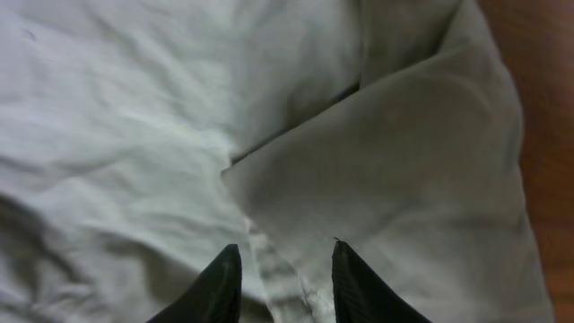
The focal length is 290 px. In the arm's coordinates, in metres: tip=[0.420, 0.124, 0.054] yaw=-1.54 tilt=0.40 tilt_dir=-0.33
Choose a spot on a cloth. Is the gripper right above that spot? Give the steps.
Cloth: pixel (158, 89)
Where the gripper would land: (270, 225)
Gap right in the picture ≈ -0.054 m
Gap up in the picture ≈ 0.068 m
Picture right, in the arm's axes = (cos(yaw), sin(yaw)) = (cos(-1.54), sin(-1.54)) = (0.031, -1.000)
Picture up, in the arm's axes = (-sin(yaw), cos(yaw)) = (1.000, 0.031)
Move = gap right * picture right + gap up * picture up = -0.054 * (0.031, -1.000) + 0.068 * (1.000, 0.031) = (0.066, 0.056) m
Goal = tip + move = (0.420, 0.124) + (0.066, 0.056) = (0.486, 0.180) m
Distance to move = sqrt(0.066^2 + 0.056^2) = 0.087 m
Lined up (within 0.02 m)? 0.087 >= 0.02, so no
